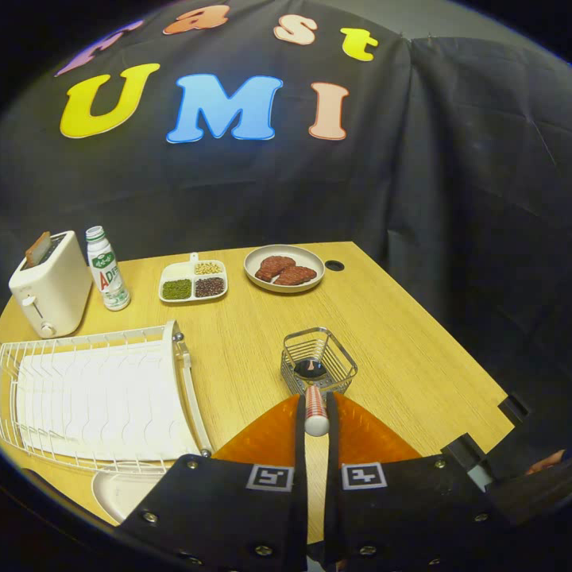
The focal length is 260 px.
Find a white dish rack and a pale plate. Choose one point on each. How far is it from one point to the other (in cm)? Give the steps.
White dish rack: pixel (124, 423), depth ≈ 24.4 cm
Pale plate: pixel (300, 255), depth ≈ 71.0 cm
Offset in the image plane ≈ 40.4 cm
Depth offset = 71.0 - 24.4 = 46.6 cm
Total distance = √(offset in the image plane² + depth offset²) = √(40.4² + 46.6²) = 61.7 cm
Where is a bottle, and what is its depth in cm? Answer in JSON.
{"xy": [106, 272], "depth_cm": 36.1}
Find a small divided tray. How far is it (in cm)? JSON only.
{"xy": [180, 271], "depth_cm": 56.4}
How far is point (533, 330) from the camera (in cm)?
64.5
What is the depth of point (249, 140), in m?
0.66
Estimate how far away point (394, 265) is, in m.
1.10
